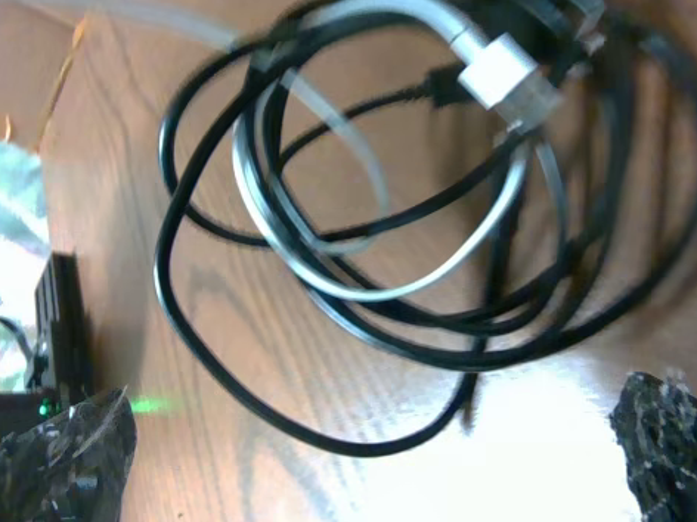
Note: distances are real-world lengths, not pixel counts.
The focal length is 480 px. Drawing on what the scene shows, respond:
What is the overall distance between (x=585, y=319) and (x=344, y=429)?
11.0 centimetres

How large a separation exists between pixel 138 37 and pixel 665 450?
587 mm

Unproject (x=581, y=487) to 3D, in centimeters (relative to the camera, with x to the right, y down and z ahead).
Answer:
(6.7, 6.6, 13.6)

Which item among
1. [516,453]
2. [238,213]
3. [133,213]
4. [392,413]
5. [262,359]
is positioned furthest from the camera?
[133,213]

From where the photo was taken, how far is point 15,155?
81.2 cm

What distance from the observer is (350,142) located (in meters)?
0.237

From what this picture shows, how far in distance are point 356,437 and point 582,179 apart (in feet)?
0.433

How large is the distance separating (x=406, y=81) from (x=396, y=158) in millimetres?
37

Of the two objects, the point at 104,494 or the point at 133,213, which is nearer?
the point at 104,494

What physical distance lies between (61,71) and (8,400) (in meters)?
0.614

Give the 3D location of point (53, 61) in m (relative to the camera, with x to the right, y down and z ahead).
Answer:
(-0.471, -0.321, 0.773)

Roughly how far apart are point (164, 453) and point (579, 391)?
26.8 centimetres

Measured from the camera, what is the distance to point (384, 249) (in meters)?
0.208

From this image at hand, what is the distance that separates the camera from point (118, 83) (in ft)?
1.756

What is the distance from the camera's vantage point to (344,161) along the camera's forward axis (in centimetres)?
23.7

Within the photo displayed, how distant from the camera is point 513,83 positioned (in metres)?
0.126

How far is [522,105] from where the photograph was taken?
0.428ft

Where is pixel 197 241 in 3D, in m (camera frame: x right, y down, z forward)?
(-0.104, -0.014, 0.332)

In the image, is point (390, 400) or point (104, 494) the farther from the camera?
point (390, 400)

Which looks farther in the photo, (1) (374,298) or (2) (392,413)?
(2) (392,413)

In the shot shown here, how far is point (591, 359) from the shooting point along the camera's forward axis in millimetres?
140

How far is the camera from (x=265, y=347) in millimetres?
256

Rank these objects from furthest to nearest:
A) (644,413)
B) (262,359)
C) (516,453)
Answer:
(262,359), (516,453), (644,413)
